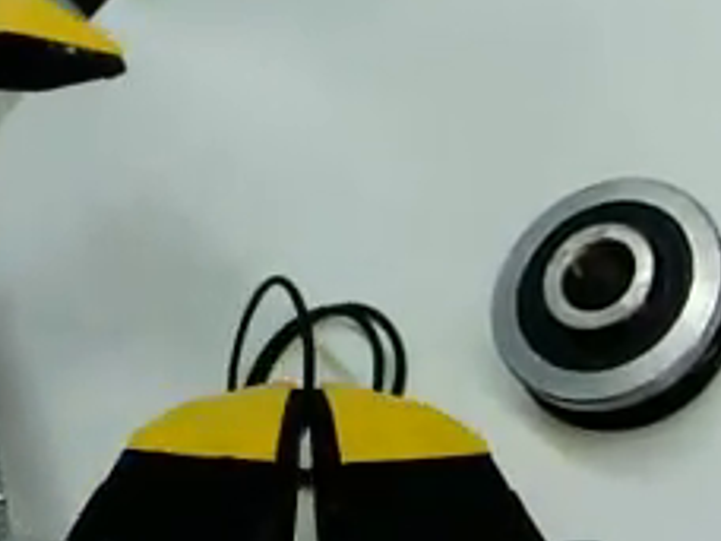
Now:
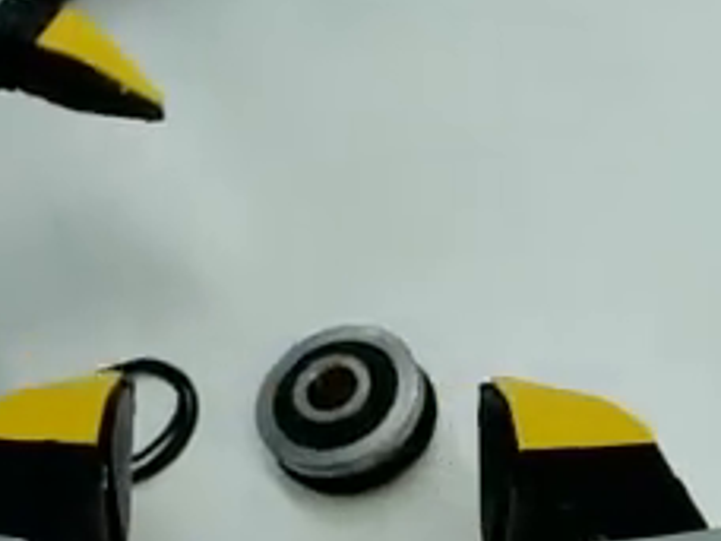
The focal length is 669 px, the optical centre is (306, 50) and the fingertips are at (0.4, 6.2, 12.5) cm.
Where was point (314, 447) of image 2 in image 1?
[583, 367]
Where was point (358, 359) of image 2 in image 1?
[630, 226]
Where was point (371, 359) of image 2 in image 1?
[649, 224]
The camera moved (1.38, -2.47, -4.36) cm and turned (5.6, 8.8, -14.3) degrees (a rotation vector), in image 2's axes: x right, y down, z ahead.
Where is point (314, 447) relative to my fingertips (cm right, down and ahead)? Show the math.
Match in image 1: (583, 367)
Lens distortion: too large to triangulate
Depth by eye ≈ 13.3 cm
Right of the camera ≈ 0.2 cm
Down from the camera ≈ 9.0 cm
From the fingertips = (right, down, depth) - fingertips = (0.2, 9.0, 13.3) - (0.4, 6.2, 12.5) = (-0.2, 2.8, 0.8) cm
If I closed now, would that point be between the fingertips? no
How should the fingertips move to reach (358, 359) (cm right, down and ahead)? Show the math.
Match in image 1: (630, 226)
Lens distortion: too large to triangulate
Depth by eye ≈ 14.9 cm
Right of the camera ≈ 1.3 cm
Down from the camera ≈ 7.4 cm
From the fingertips = (right, down, depth) - fingertips = (1.3, 7.4, 14.9) - (0.4, 6.2, 12.5) = (0.9, 1.2, 2.4) cm
If I closed now, would that point be between the fingertips? no
